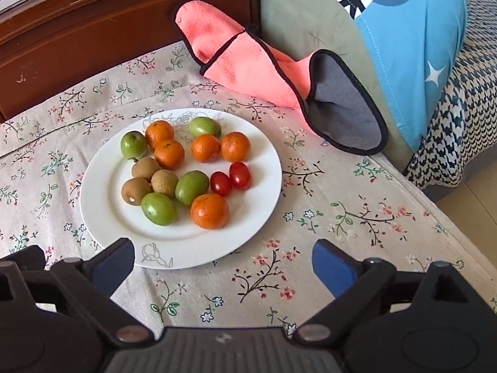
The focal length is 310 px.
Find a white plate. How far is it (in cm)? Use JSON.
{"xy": [260, 198], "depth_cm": 28.0}
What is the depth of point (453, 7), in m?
0.18
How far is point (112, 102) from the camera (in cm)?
41.9
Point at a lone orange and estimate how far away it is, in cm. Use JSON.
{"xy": [209, 211], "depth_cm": 25.3}
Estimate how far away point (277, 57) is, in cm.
41.2
